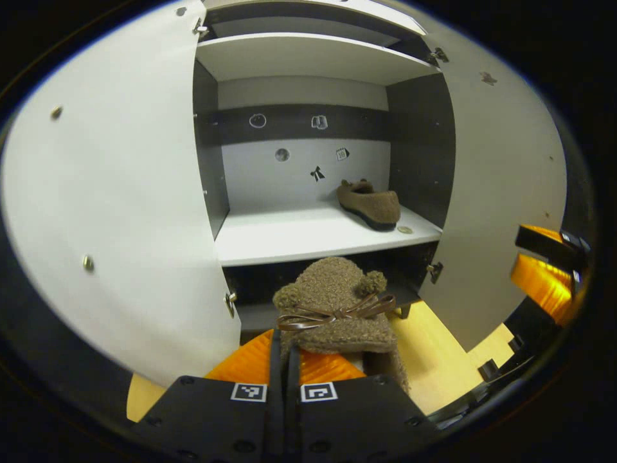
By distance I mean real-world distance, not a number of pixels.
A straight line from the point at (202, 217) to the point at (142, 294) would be 16.8 cm long.
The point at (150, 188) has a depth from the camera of 13.1 cm.
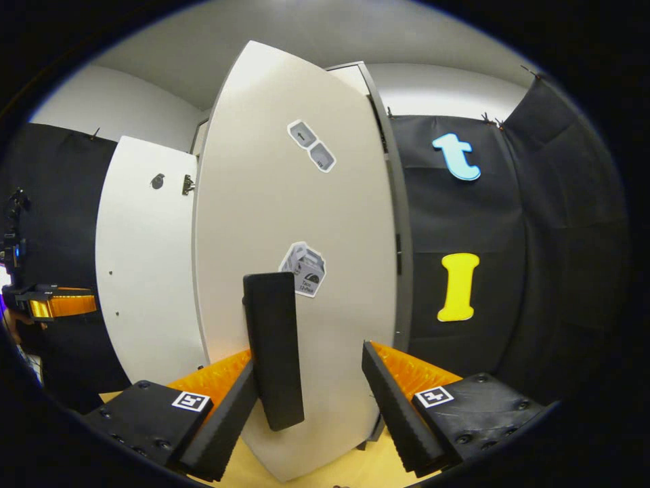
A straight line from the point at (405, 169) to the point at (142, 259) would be 95.1 cm long.
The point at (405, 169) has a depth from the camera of 80.4 cm.
